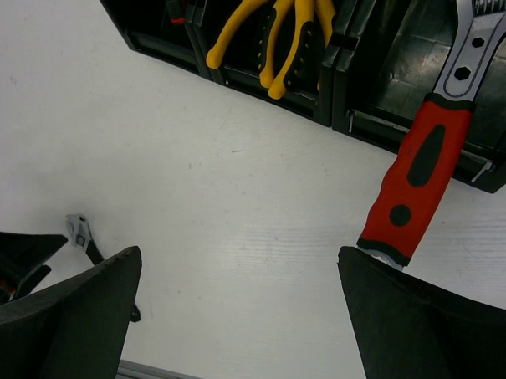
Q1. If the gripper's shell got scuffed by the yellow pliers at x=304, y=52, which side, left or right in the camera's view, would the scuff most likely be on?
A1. right

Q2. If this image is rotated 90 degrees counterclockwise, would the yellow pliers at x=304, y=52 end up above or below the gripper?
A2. above

